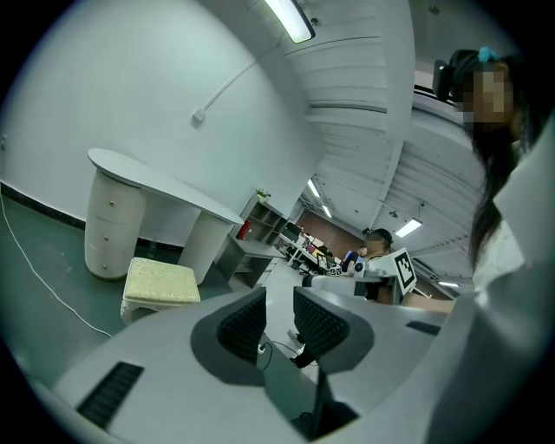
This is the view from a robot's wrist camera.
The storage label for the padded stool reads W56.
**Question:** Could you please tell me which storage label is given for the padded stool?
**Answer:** W56

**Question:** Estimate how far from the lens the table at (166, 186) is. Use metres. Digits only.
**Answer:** 0.63

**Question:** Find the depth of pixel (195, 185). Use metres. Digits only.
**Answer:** 1.11

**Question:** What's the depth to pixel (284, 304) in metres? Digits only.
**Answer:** 2.00

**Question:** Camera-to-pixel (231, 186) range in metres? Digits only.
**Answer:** 1.40

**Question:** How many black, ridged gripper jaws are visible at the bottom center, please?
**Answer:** Two jaws

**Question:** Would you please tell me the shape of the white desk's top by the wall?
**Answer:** Long with a rounded end

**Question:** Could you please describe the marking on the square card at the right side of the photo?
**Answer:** It has a bold black-and-white pattern with a thick black area inside a white border.

